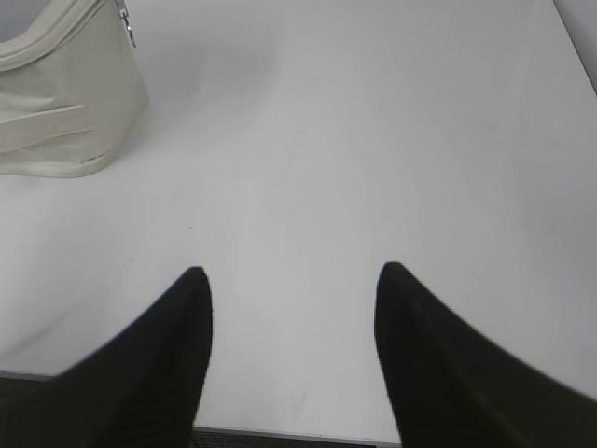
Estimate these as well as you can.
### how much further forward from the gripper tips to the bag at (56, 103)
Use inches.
About 10.3 in, forward only.

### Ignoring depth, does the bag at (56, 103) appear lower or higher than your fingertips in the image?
In the image, the bag at (56, 103) appears higher than the fingertips.

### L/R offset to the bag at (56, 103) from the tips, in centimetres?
I'd say 17.9 cm left.

